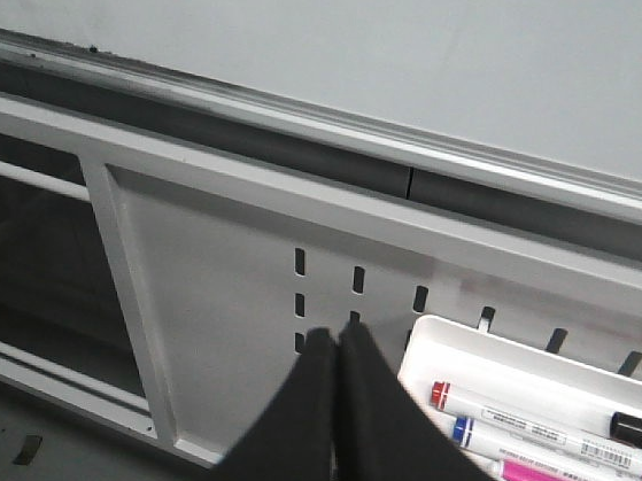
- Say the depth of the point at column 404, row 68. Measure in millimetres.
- roughly 249 millimetres
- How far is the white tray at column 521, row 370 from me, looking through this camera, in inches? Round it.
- roughly 13 inches
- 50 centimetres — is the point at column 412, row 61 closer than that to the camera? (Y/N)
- Y
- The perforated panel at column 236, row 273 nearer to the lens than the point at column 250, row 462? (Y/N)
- N
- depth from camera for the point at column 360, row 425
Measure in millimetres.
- roughly 79 millimetres
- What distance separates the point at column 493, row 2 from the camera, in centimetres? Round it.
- roughly 22 centimetres
